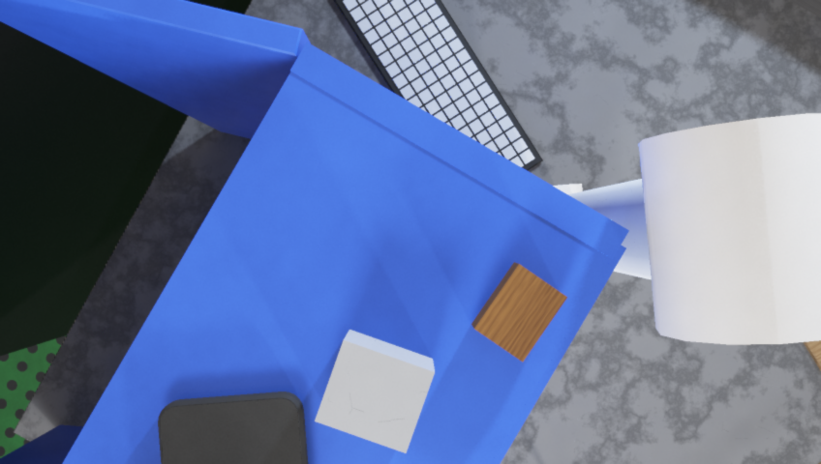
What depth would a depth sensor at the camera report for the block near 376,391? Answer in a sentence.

From where the picture was taken, the block near 376,391 is about 307 mm away.

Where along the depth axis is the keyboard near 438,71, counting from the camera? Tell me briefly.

The keyboard near 438,71 is at a depth of 964 mm.

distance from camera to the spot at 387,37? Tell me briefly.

The depth of the spot at 387,37 is 964 mm.

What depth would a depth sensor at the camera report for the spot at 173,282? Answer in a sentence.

Along the camera's viewing axis, the spot at 173,282 is 338 mm out.

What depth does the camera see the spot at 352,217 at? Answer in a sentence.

The spot at 352,217 appears at a camera distance of 337 mm.

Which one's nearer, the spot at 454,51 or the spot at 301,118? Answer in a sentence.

Out of the spot at 454,51 and the spot at 301,118, closest to the camera is the spot at 301,118.

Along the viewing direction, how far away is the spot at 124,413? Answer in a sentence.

The camera is separated from the spot at 124,413 by 338 mm.

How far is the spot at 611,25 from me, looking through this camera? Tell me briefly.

The spot at 611,25 sits 981 mm from the camera.

